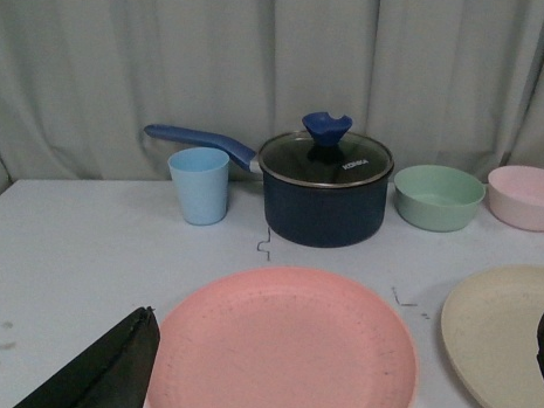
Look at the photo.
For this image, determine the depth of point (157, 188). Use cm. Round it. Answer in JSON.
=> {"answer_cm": 70}
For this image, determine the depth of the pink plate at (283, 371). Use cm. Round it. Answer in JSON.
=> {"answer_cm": 40}
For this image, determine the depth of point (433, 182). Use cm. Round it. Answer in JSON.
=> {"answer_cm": 66}
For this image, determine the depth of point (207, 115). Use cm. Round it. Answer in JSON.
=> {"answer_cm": 64}
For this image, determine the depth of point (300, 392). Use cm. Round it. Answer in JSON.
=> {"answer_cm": 38}
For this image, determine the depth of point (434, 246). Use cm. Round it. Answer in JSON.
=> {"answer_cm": 57}
